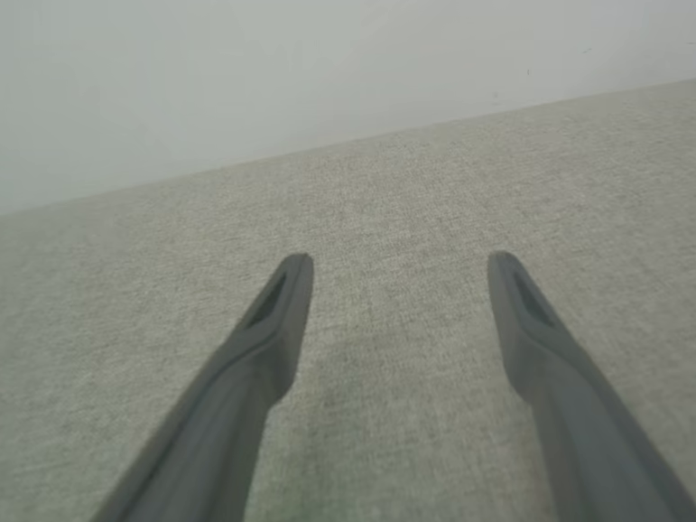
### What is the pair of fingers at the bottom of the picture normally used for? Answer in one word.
Gripping

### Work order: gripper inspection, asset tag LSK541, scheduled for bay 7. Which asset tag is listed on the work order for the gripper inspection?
The asset tag listed is LSK541.

### For this image, determine the depth of point column 654, row 376. No need to be exact. Tell me briefly.
Close to 0.10 m.

### Depth reading at the white wall seen at column 291, row 32? No need to be exact. Tell me briefly.
About 0.42 m from the camera.

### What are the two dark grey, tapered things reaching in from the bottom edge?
They are the two fingers of a gripper.

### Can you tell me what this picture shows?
It shows two dark grey gripper fingers in front of a bare, grey fabric-like surface, with a plain pale area behind it.

